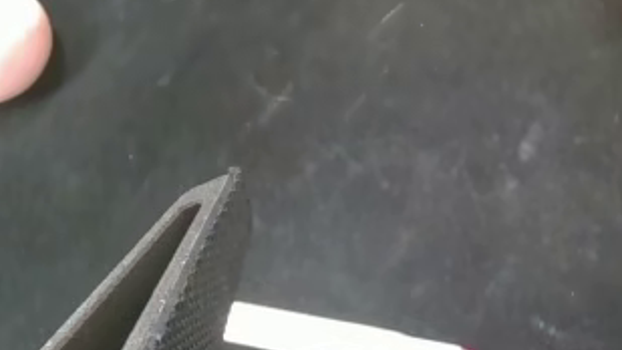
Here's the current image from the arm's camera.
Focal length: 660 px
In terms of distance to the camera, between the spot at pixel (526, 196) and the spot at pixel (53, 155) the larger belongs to the spot at pixel (53, 155).
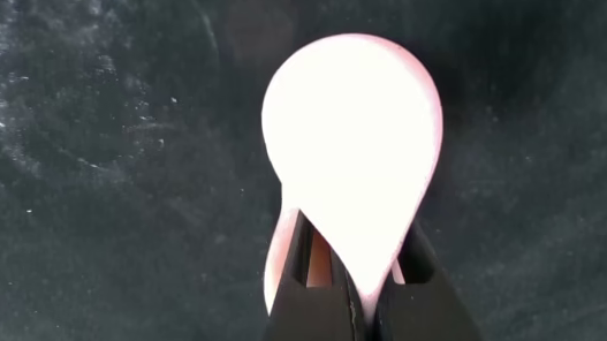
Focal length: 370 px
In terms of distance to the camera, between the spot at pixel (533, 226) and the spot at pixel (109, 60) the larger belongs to the spot at pixel (533, 226).
